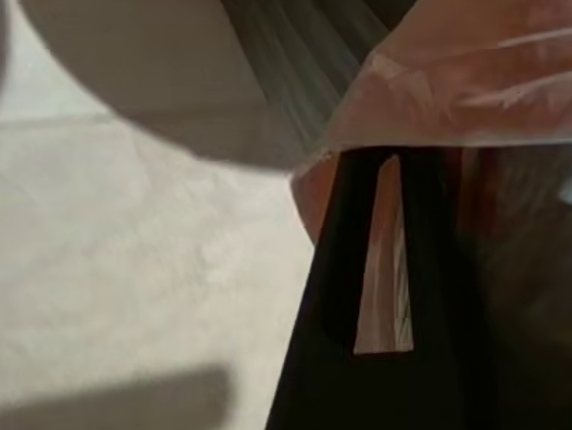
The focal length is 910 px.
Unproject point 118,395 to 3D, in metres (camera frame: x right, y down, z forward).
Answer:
(-0.076, 0.083, 0.452)

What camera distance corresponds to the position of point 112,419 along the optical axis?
46.0 cm

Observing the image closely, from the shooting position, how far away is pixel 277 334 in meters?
0.458

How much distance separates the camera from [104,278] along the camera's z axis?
409mm

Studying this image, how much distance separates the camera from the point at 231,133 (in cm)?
38.4

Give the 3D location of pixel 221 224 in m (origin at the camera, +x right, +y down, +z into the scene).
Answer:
(-0.027, 0.003, 0.410)

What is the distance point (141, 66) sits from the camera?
355mm

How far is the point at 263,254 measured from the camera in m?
0.426

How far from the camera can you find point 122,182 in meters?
0.383

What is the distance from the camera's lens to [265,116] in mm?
383

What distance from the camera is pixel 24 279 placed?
0.399 meters

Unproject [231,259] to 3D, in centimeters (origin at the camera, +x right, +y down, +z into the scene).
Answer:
(-2.3, 1.9, 42.3)
